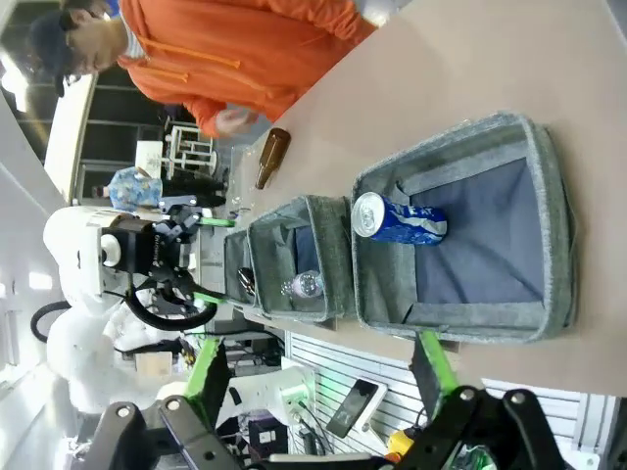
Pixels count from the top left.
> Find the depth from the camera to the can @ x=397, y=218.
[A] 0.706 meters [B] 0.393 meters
[B] 0.393 meters
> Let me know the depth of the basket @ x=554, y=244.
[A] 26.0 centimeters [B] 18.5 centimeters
[A] 26.0 centimeters
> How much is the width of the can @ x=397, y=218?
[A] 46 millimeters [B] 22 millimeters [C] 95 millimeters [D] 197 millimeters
[A] 46 millimeters
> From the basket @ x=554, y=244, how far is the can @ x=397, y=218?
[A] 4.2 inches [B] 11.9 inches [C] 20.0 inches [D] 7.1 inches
[D] 7.1 inches
